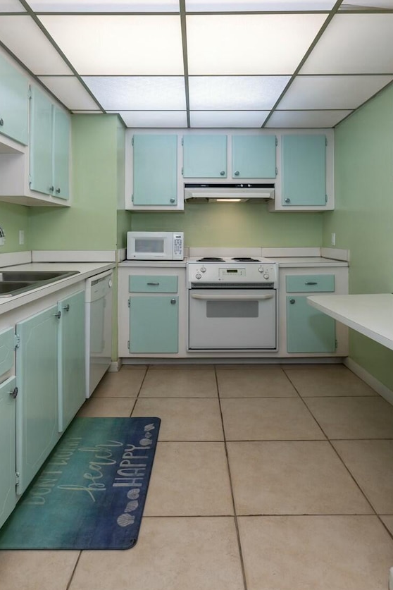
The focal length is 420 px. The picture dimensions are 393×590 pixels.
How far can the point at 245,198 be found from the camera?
3934 millimetres

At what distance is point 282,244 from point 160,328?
1566 mm

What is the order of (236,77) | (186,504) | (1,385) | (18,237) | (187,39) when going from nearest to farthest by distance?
(1,385) → (186,504) → (187,39) → (236,77) → (18,237)

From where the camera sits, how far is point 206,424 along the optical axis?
2.60m

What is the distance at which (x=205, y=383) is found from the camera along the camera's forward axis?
337cm

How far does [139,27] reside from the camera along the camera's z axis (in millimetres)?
2130

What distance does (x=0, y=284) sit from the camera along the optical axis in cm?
216

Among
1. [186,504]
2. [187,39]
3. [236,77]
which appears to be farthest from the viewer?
[236,77]

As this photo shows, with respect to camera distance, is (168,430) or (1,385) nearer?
(1,385)

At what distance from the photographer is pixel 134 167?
3901 millimetres

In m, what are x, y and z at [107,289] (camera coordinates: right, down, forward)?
(-0.70, -0.05, 3.35)

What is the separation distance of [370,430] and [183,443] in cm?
111

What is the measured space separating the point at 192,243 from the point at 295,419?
2.21 m

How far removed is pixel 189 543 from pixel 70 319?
4.34ft

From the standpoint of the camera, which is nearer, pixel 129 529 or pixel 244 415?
pixel 129 529

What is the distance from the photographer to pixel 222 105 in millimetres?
3241

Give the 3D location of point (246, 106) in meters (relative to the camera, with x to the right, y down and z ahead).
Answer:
(0.39, -1.48, 3.28)

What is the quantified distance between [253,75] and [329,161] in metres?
1.55

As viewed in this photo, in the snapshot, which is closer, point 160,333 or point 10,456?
point 10,456

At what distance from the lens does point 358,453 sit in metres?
2.23

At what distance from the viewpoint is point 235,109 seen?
334cm

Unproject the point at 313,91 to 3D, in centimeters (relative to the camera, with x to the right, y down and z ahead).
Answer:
(83, -145, 297)

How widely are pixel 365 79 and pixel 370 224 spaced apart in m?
1.02
